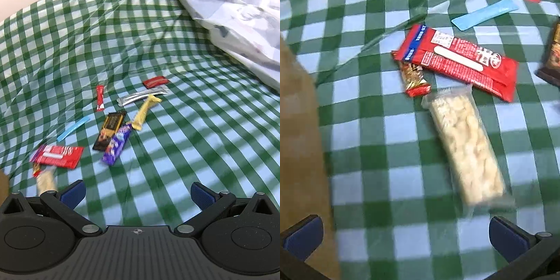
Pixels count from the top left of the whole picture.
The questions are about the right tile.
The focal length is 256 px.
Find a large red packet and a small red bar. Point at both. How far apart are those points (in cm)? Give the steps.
Large red packet: at (460, 62), depth ≈ 26.1 cm
Small red bar: at (413, 79), depth ≈ 25.9 cm
Difference across the image ≈ 5.5 cm
Depth difference = 26.1 - 25.9 = 0.2 cm
Total distance = sqrt(difference across the image^2 + depth difference^2) = sqrt(5.5^2 + 0.2^2) = 5.5 cm
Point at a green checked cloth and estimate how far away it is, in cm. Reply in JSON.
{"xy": [381, 166], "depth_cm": 24.9}
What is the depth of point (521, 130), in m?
0.248
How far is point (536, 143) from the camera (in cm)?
24.3
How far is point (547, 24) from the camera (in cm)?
28.2
